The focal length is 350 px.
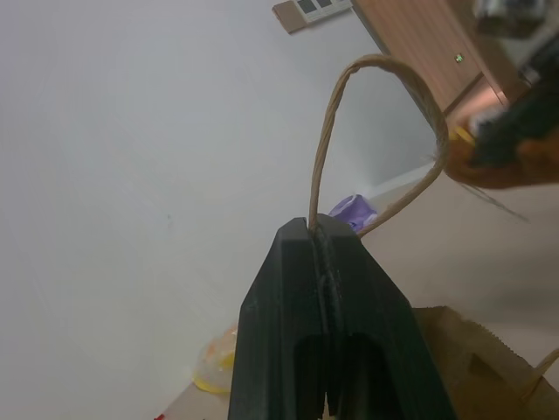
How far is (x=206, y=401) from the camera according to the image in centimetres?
51.3

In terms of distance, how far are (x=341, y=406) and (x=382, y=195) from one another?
0.82m

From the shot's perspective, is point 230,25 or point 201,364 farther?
point 230,25

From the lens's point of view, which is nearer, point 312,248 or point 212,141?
point 312,248

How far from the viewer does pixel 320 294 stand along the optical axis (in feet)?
0.22

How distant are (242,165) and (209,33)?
336 mm

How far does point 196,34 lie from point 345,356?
2.950 ft

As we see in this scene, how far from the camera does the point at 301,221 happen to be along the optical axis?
9.2 centimetres

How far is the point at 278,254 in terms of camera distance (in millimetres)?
76

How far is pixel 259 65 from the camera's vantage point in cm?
87.1

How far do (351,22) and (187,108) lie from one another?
2.197 ft

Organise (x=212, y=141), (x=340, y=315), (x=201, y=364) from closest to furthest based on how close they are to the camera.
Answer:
(x=340, y=315) < (x=201, y=364) < (x=212, y=141)

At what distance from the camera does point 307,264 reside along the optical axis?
0.07m

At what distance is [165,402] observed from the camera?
0.58 meters

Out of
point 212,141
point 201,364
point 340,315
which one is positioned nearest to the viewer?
point 340,315

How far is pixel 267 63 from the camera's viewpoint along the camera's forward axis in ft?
2.90

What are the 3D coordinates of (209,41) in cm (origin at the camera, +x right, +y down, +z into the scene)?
(-17.3, -40.4, 82.3)

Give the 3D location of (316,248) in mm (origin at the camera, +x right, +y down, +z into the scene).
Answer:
(8, 9, 79)

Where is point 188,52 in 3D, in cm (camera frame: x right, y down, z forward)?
(-21.6, -36.7, 79.8)

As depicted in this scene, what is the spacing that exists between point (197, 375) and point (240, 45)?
74.1 cm

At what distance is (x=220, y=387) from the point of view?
0.48m

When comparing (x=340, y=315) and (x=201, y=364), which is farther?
(x=201, y=364)

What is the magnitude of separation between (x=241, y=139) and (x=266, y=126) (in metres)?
0.08
